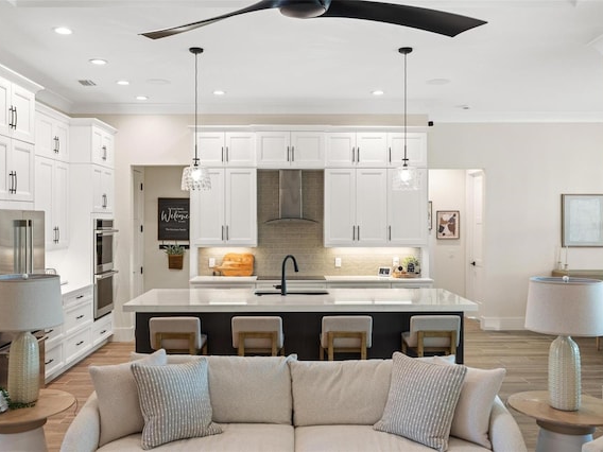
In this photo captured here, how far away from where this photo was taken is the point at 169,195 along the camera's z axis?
789 cm

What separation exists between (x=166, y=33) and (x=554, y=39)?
11.3 ft

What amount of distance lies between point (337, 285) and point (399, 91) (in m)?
2.45

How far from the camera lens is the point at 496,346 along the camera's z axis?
6.88 m

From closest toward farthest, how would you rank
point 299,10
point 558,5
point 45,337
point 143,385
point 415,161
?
point 299,10, point 143,385, point 558,5, point 45,337, point 415,161

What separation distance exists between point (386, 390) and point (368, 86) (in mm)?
4058

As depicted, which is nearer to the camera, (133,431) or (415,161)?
(133,431)

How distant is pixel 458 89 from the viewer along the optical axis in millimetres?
6311

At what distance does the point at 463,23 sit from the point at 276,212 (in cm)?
503

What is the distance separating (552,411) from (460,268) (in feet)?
21.0

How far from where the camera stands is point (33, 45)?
180 inches

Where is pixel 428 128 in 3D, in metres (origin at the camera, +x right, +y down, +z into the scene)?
(1.62, -1.24, 6.94)

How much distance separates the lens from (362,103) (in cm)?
699

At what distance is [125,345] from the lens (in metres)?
6.86

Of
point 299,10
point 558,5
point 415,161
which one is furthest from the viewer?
point 415,161

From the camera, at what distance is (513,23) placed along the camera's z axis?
413 cm

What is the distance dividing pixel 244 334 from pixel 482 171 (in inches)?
209

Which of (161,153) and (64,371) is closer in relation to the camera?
(64,371)

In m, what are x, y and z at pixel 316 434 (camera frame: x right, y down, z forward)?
(0.08, 1.08, 2.79)

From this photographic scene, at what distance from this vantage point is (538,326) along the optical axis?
9.58 ft

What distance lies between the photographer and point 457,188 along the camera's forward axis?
912 cm

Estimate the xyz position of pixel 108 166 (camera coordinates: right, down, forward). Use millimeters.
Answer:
(-2435, -758, 6757)

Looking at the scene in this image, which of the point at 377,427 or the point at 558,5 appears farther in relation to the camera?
the point at 558,5
